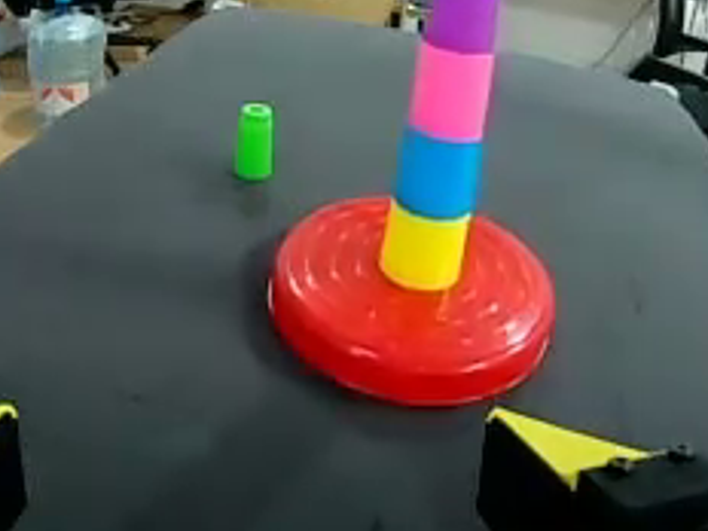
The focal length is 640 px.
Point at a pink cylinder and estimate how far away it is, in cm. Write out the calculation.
Pixel: (456, 80)
Endpoints: (443, 137), (456, 52)
Size in the image = √((456 - 443)² + (137 - 52)²) = 86 px
True size ≈ 4.3 cm
Depth = focal length × true size / size in the image = 640 × 4.3 / 86 = 32.0 cm
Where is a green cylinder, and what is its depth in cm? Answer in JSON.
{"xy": [257, 120], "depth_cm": 50.1}
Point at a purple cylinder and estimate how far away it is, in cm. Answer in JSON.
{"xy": [462, 19], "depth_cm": 29.1}
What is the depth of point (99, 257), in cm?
41.2
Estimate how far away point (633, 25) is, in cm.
257.4
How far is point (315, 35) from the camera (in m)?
0.912
